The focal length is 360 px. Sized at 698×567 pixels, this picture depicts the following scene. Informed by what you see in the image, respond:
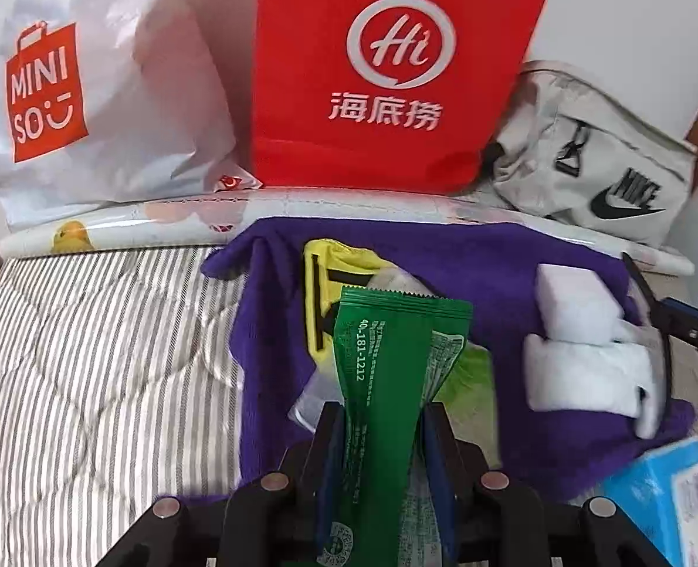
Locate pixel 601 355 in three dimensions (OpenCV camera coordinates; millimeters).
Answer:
(183, 49, 212)

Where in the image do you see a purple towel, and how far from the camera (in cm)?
(506, 261), 29.4 cm

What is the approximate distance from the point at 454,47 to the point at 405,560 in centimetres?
32.7

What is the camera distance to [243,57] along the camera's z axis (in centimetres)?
26.3

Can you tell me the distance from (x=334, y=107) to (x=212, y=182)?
12.1cm

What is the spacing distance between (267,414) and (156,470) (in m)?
0.08

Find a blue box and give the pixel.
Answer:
(676, 506)

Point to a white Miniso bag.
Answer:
(94, 79)

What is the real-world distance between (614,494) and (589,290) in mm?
155

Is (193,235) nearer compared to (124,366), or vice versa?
(124,366)

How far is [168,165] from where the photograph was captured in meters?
0.25

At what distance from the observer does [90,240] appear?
0.789 ft

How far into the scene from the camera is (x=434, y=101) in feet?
0.93

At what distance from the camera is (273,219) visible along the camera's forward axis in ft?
0.83

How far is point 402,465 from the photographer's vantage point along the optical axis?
10.3cm

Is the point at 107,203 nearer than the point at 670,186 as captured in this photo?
Yes

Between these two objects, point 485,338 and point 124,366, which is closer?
point 124,366

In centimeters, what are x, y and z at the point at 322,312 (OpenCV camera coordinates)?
(-1.6, 1.8, 22.5)

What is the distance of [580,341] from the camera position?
218 mm

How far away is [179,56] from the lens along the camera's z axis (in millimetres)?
206

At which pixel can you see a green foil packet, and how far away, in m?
(395, 401), 0.119 m

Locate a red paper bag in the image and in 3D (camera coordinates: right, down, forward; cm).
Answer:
(388, 61), at (2.7, -18.1, 25.2)
